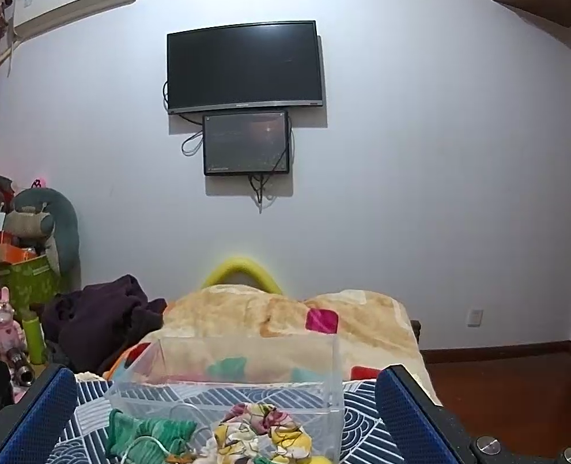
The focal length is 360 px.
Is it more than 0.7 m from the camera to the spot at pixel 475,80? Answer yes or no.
yes
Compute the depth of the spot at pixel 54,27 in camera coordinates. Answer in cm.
It's roughly 157.3 cm from the lens.
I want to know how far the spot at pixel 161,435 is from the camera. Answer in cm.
It's about 27.3 cm away.
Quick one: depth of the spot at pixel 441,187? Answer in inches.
Approximately 64.0 in.
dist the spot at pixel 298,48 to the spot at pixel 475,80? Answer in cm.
About 92.4 cm apart.
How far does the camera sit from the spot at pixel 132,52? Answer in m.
Looks like 1.592 m.
